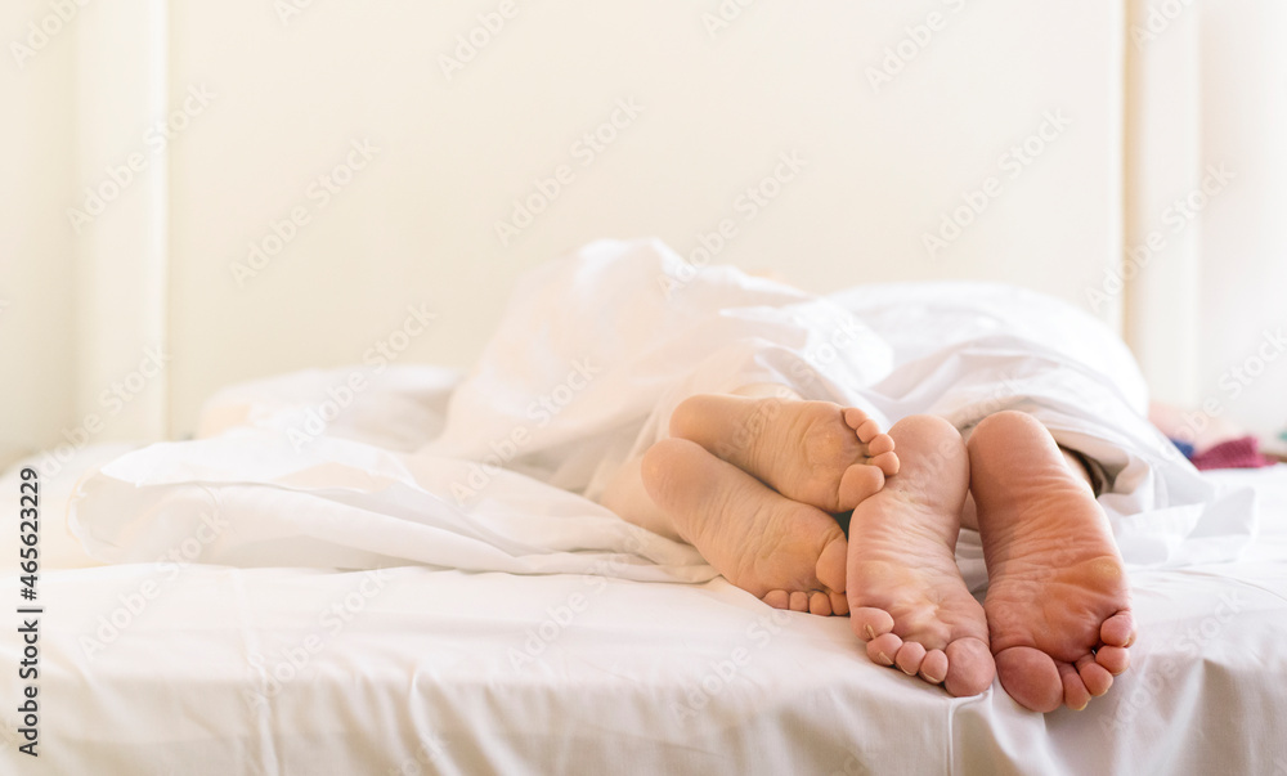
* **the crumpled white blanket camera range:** 114 centimeters
